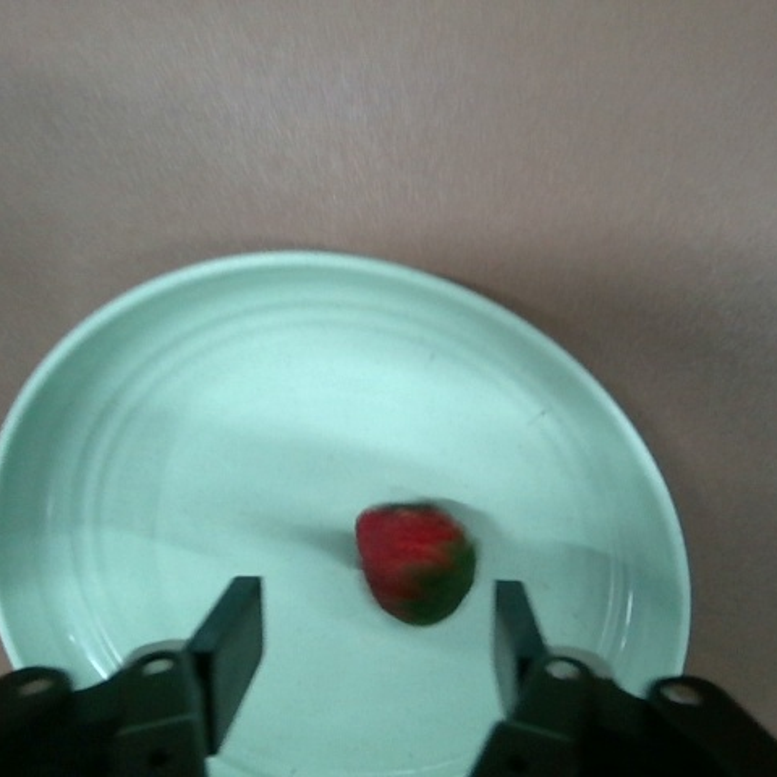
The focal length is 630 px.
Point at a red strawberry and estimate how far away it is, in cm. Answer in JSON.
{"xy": [416, 551], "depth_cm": 17.3}
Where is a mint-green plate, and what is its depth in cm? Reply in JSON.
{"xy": [208, 433], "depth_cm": 18.3}
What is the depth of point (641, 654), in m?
0.17
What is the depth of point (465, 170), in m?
0.16
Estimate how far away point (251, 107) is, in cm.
16.3
